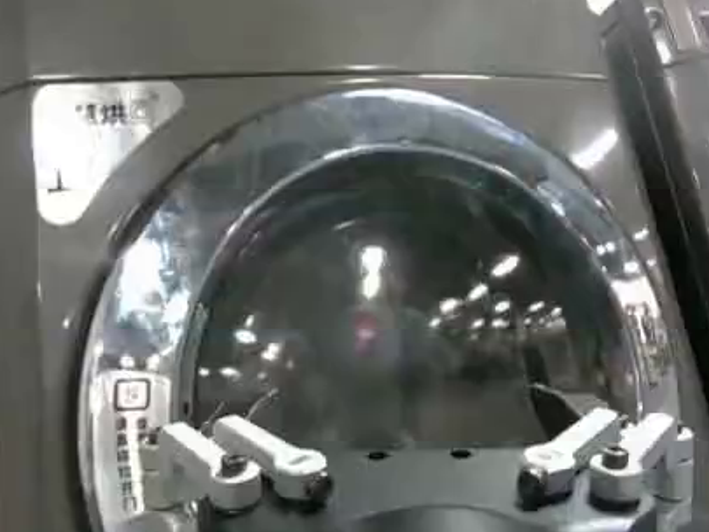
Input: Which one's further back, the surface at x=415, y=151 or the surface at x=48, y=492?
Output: the surface at x=415, y=151
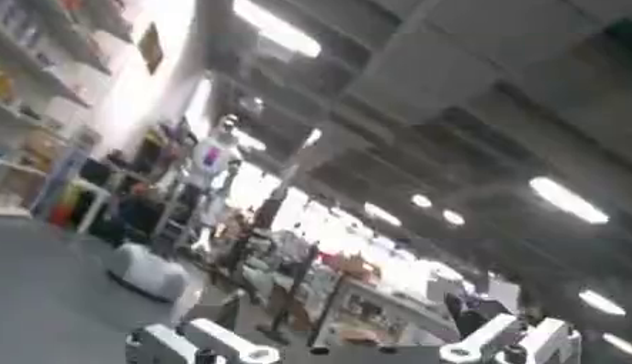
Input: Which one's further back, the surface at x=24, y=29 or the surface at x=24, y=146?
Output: the surface at x=24, y=146
